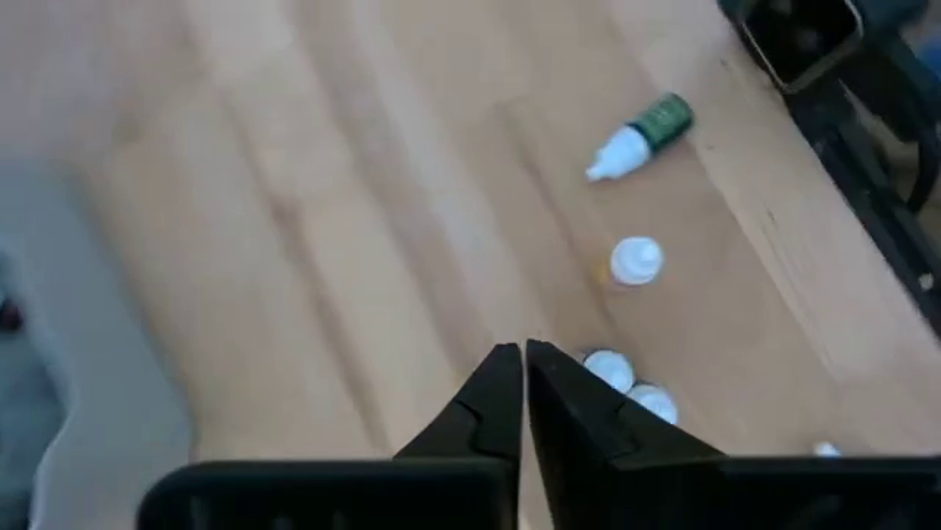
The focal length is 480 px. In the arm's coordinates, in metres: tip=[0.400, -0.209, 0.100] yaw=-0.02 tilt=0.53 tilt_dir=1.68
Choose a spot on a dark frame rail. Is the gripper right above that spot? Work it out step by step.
Dark frame rail: pixel (868, 164)
Going straight down, the gripper lands at: (516, 354)
Error right in the picture ≈ 0.153 m
Error up in the picture ≈ 0.080 m
Picture right, in the arm's axes = (cos(yaw), sin(yaw)) = (cos(-0.02), sin(-0.02)) = (1.000, -0.020)
Picture up, in the arm's axes = (-sin(yaw), cos(yaw)) = (0.020, 1.000)
Move = error right × picture right + error up × picture up = 0.153 × (1.000, -0.020) + 0.080 × (0.020, 1.000) = (0.155, 0.077) m
New position = tip + move = (0.400, -0.209) + (0.155, 0.077) = (0.555, -0.132) m
Distance to move = √(0.155² + 0.077²) = 0.173 m
Lined up (within 0.02 m)? 0.173 ≥ 0.02, so no
